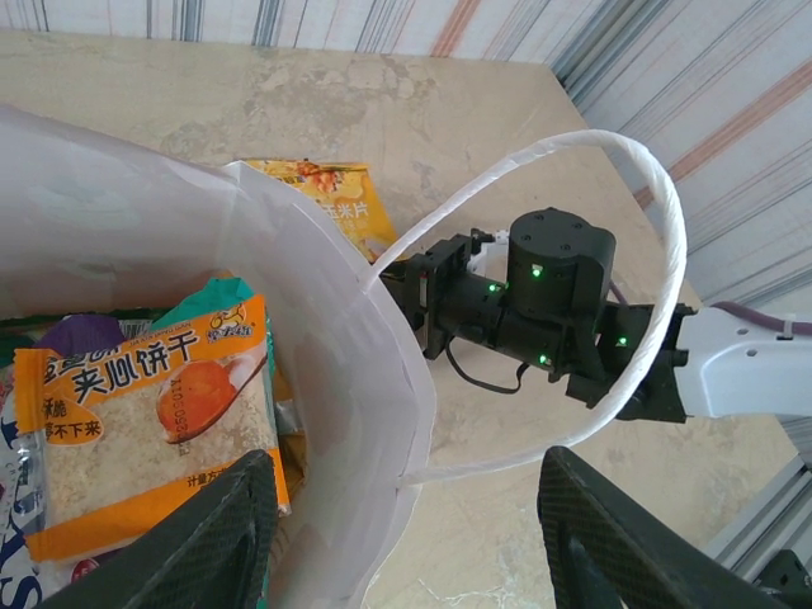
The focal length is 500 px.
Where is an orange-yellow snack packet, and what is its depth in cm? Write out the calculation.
Pixel: (142, 419)
Endpoints: (44, 454), (266, 404)
Apparent span = sqrt((266 - 44)^2 + (454 - 404)^2) = 228 px
Actual span ≈ 8.1 cm
Depth = focal length * actual span / apparent span = 500 * 8.1 / 228 = 17.8 cm
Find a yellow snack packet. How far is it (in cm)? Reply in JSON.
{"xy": [339, 187], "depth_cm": 50.3}
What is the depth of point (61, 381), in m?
0.18
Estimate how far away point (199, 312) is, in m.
0.20
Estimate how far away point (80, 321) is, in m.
0.20
